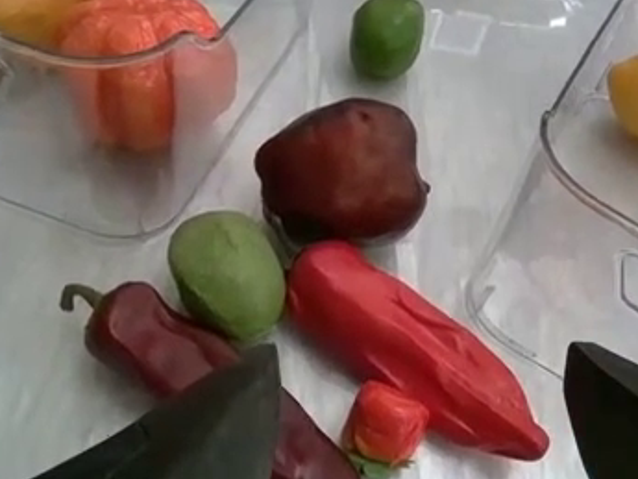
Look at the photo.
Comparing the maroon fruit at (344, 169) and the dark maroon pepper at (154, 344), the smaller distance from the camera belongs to the dark maroon pepper.
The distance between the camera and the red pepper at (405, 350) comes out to 0.239m.
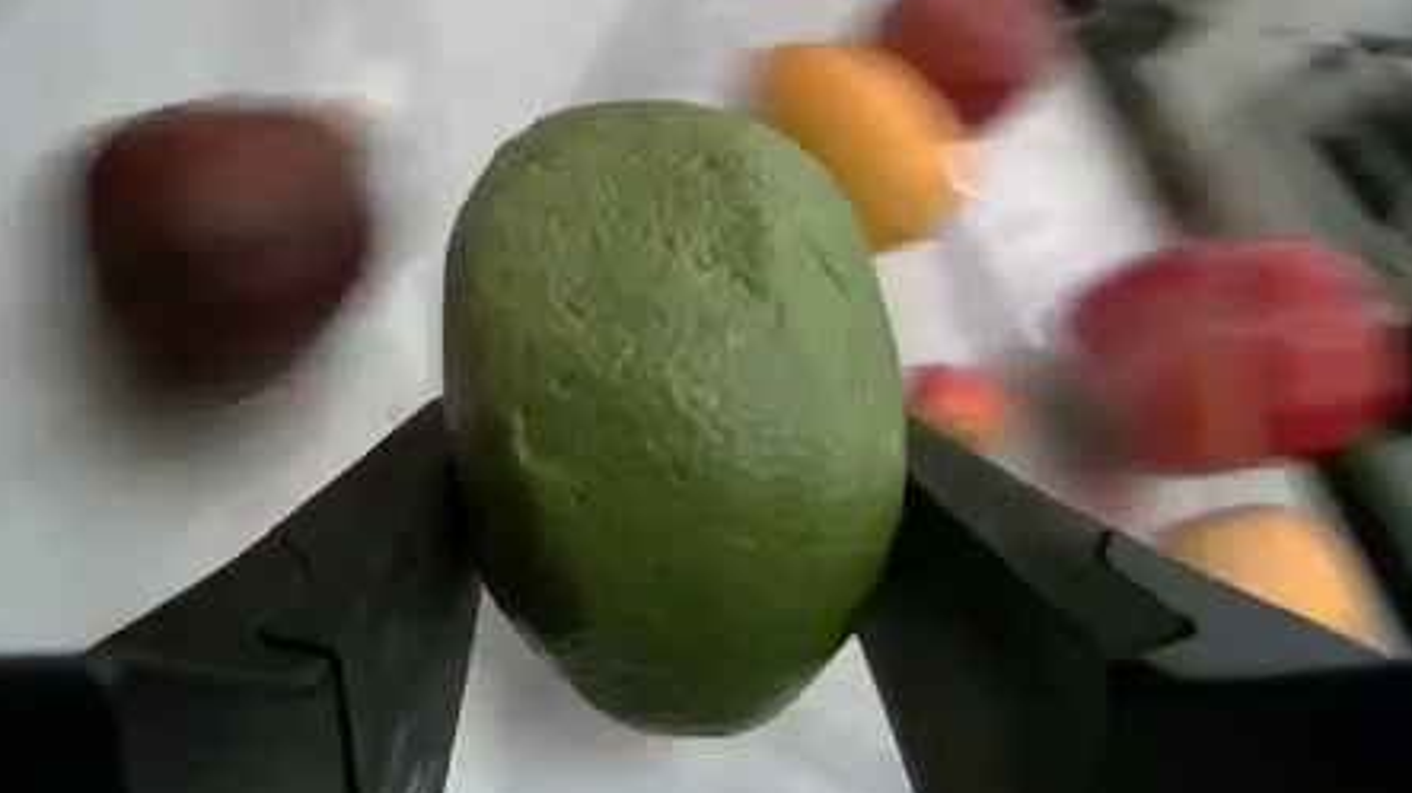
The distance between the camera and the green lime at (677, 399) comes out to 0.076m.
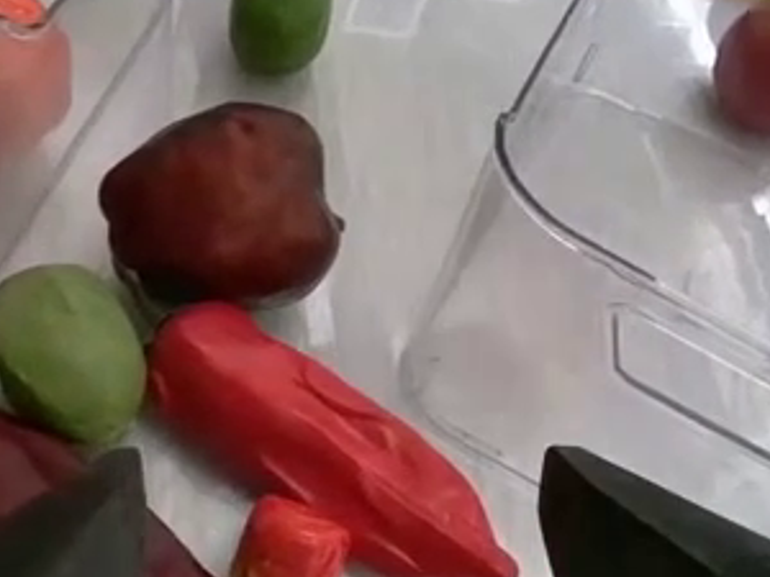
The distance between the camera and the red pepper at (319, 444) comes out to 0.240m.
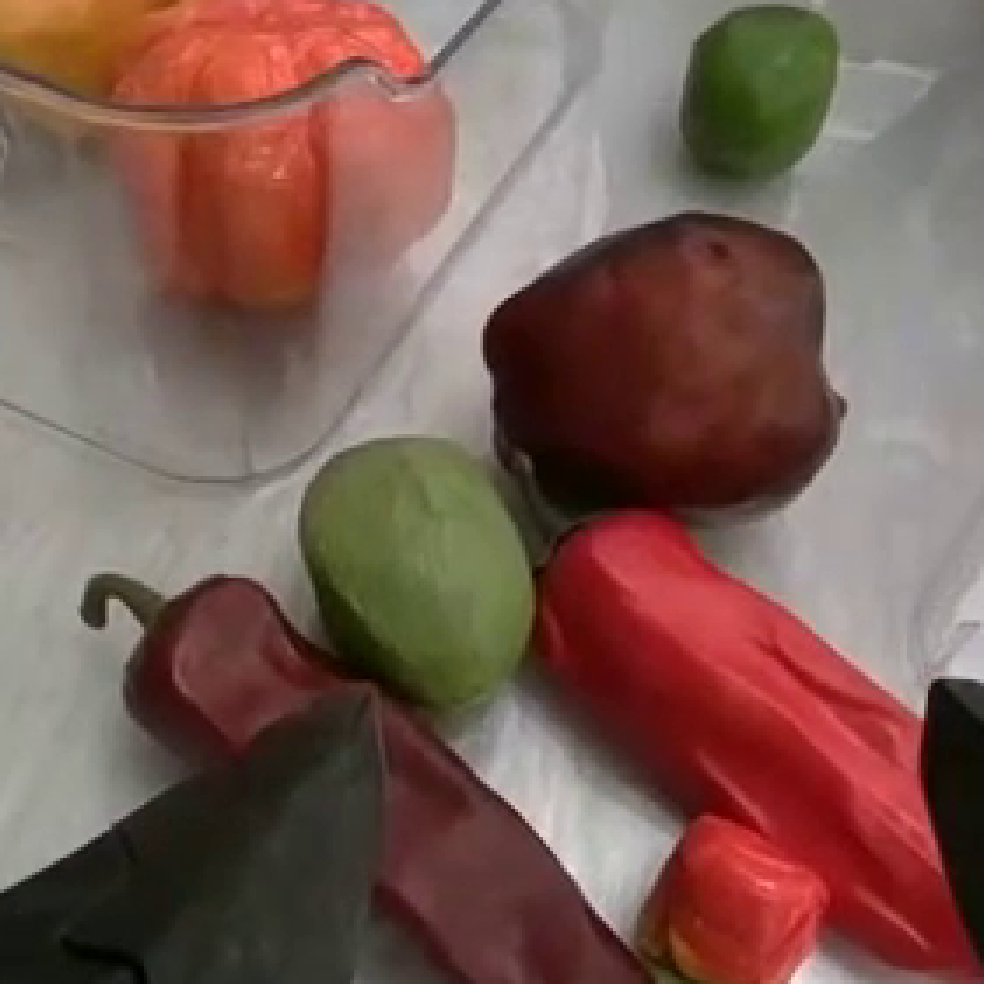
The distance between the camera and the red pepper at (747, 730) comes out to 0.214m.
